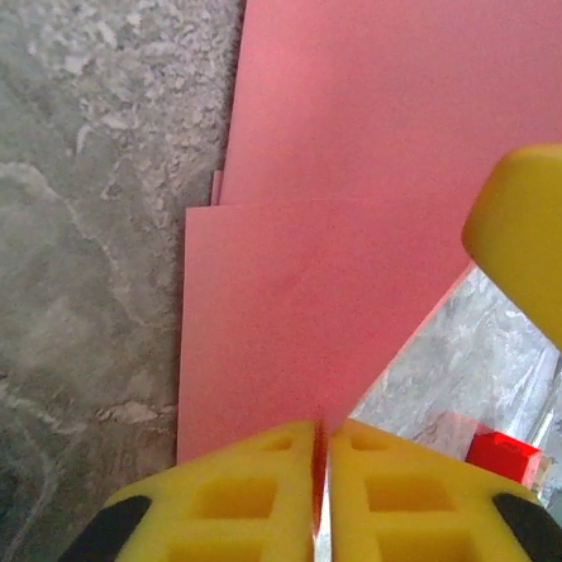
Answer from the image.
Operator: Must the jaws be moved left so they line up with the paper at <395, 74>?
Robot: no
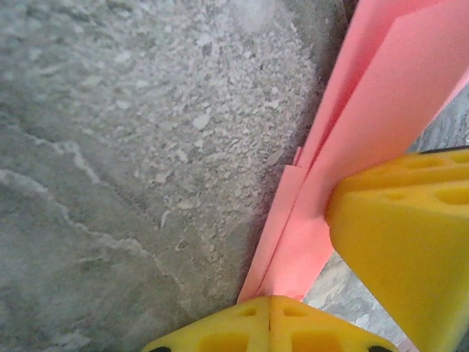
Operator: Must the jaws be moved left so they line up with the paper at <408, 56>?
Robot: no
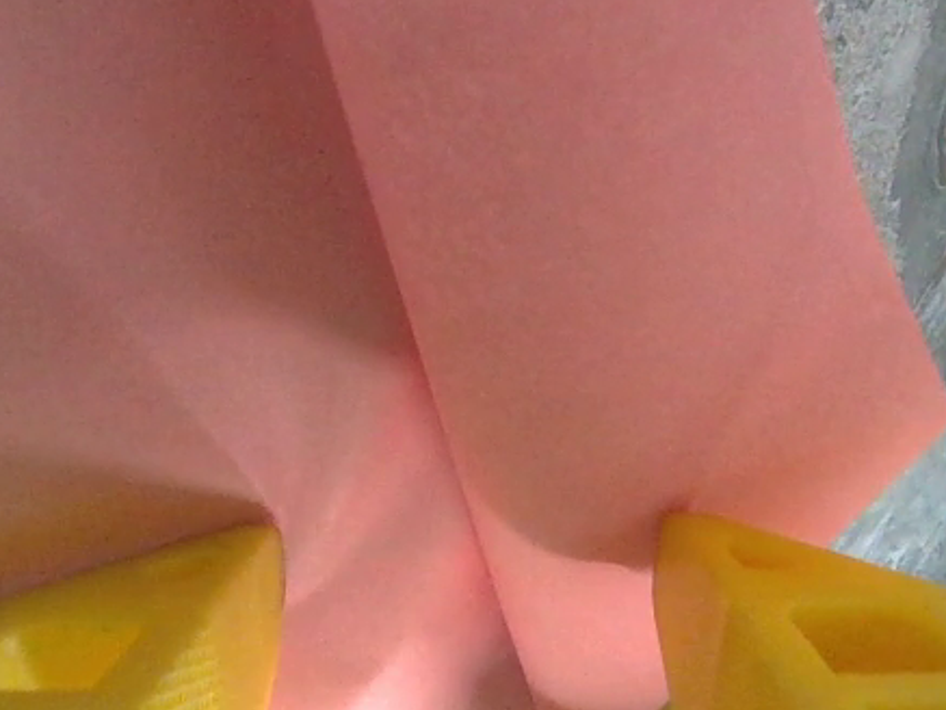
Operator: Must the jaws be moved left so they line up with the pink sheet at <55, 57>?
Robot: yes
